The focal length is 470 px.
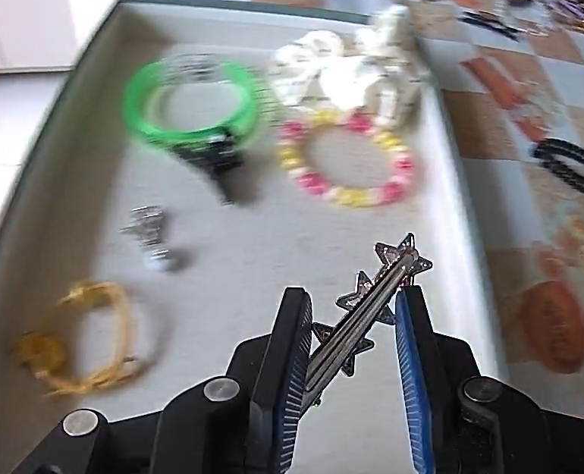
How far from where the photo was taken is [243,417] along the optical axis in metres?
0.078

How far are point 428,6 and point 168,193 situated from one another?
0.298 m

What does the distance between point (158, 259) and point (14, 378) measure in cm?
8.7

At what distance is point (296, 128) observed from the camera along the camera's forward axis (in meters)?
0.256

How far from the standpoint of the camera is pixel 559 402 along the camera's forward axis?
0.625ft

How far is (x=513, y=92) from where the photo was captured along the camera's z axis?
314mm

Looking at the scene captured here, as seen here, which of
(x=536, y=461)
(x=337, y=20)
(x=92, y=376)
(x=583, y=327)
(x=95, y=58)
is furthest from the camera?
(x=337, y=20)

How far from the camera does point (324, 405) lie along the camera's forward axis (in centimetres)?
18.6

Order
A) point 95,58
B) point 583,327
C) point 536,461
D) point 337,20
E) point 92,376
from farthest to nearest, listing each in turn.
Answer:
point 337,20, point 95,58, point 583,327, point 92,376, point 536,461

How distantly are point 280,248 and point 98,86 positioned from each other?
15.8 centimetres

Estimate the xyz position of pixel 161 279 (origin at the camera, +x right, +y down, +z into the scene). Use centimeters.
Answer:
(-6.0, 2.0, 20.7)

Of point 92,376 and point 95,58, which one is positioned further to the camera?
point 95,58

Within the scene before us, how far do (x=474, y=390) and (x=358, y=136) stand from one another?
0.678ft

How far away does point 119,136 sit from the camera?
0.821ft

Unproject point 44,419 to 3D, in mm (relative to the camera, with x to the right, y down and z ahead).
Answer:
(-105, 78, 167)

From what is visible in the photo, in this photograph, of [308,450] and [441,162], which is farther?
[441,162]

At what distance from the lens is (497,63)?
334 mm

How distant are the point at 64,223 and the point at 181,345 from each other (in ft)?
0.292

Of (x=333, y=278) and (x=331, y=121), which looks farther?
(x=331, y=121)

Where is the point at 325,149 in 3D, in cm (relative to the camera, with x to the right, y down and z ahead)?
(1.9, -4.8, 25.7)

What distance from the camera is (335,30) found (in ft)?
0.957

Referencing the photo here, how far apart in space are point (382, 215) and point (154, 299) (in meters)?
0.121

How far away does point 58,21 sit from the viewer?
0.885 m
